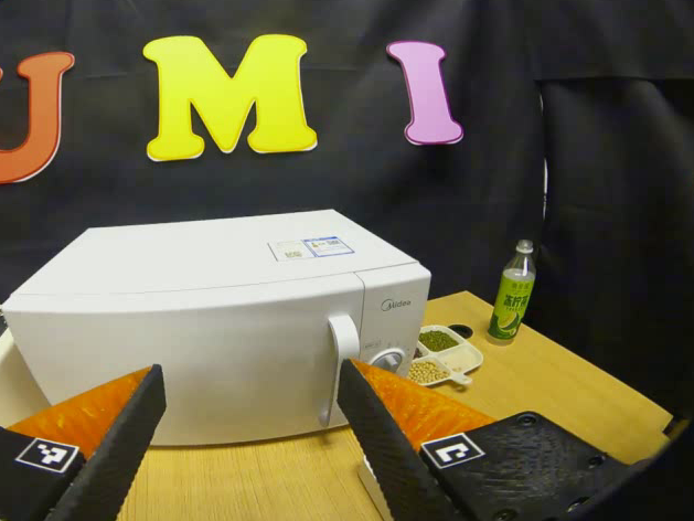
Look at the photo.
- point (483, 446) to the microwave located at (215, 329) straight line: 9.3 in.
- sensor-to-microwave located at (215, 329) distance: 10.5 in.
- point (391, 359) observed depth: 14.1 in.
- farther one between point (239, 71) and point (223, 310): Point (239, 71).
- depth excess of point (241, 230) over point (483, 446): 14.5 in.
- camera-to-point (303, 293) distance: 11.4 in.
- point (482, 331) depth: 24.8 in.
